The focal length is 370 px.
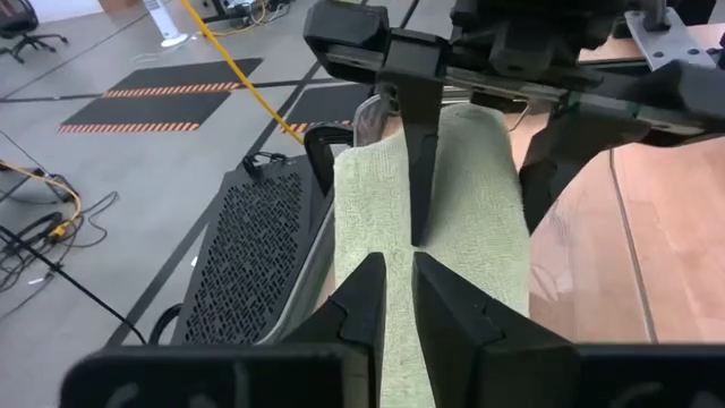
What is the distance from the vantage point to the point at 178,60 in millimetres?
3380

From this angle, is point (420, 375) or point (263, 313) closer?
point (420, 375)

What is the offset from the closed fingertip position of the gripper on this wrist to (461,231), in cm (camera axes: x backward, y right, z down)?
(-6.1, 3.5, -0.8)

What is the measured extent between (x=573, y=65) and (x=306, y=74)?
8.624 ft

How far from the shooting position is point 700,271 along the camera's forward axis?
24.3 cm

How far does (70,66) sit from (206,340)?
15.653 ft

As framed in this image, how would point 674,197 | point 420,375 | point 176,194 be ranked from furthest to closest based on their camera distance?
point 176,194 → point 674,197 → point 420,375

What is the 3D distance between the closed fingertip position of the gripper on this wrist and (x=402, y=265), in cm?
6.7

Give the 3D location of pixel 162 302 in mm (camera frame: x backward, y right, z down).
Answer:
(-1438, -802, 374)

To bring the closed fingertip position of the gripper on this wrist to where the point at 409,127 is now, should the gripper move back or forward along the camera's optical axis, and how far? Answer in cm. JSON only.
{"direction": "forward", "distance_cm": 5.9}

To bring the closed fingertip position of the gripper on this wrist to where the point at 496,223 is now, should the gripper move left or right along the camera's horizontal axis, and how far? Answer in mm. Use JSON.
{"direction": "right", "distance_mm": 49}

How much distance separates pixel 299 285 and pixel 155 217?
183.3cm

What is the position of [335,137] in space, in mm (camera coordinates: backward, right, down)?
(-407, -33, -77)

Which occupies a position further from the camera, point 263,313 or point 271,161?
point 271,161

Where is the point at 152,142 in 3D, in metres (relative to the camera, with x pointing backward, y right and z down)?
(-2.375, -1.391, -0.425)

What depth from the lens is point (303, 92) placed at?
2401 mm

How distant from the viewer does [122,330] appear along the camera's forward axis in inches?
54.39

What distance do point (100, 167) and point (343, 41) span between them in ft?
8.898

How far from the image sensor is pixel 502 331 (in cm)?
6.2

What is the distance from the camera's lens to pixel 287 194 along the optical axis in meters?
0.831

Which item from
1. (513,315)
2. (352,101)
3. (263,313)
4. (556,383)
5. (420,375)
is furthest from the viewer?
(352,101)

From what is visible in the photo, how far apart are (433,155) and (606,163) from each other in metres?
0.246

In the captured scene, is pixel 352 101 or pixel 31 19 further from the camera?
pixel 31 19

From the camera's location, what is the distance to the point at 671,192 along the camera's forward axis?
11.44 inches

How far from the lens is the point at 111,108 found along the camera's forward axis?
2.933 metres

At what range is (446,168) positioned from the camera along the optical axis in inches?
7.19

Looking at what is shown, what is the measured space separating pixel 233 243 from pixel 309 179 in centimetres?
22.0
